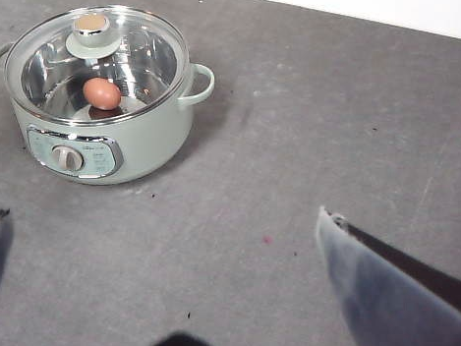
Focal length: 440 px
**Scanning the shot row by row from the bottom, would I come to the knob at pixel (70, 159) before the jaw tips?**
No.

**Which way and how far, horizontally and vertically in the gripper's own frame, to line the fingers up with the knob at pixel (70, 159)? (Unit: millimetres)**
Left by 124 millimetres and down by 145 millimetres.

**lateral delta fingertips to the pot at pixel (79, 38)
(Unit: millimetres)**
Left by 115 millimetres.

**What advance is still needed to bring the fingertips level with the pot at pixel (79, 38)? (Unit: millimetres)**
431 millimetres.

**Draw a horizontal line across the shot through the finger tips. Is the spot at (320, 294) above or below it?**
Below.

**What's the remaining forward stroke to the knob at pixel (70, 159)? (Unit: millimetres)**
368 millimetres.

